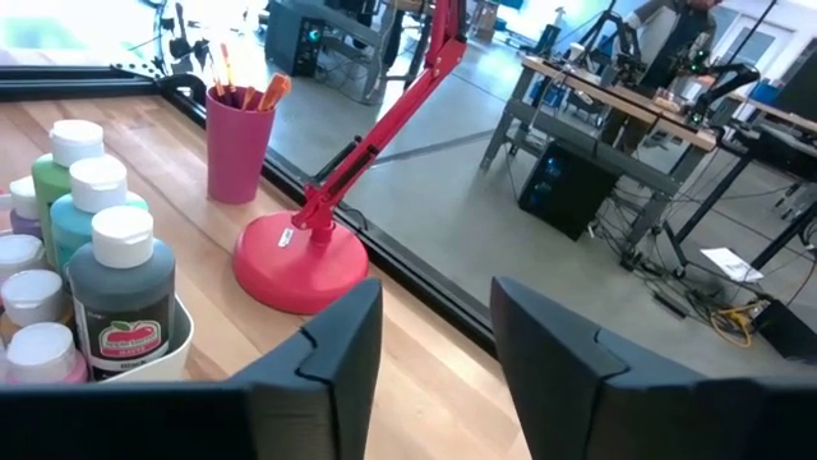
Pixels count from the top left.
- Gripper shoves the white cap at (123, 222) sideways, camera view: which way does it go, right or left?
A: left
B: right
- A
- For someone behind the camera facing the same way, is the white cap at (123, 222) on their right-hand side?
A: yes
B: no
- B
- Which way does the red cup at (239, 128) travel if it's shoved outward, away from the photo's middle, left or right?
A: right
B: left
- B
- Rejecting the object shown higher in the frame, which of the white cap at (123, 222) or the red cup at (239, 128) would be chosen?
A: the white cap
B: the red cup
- A
